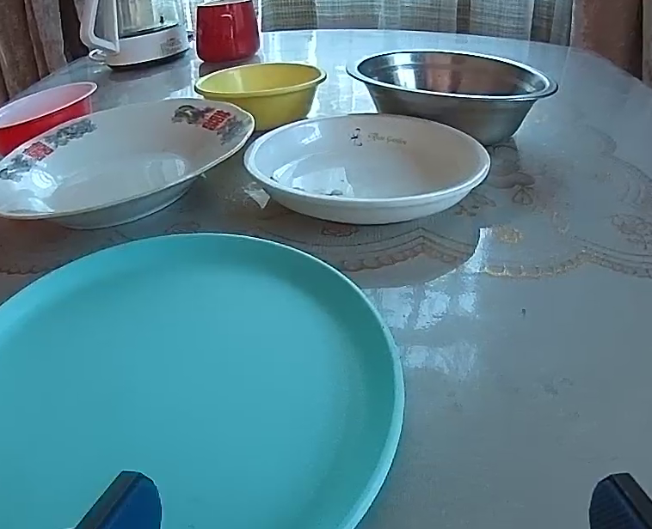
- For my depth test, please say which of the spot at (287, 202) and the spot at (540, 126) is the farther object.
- the spot at (540, 126)
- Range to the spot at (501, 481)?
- 163 millimeters
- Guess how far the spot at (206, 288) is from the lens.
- 256 millimeters
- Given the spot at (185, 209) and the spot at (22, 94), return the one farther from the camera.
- the spot at (22, 94)
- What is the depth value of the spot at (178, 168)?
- 384 millimeters
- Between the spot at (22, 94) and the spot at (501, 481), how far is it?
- 851 millimeters
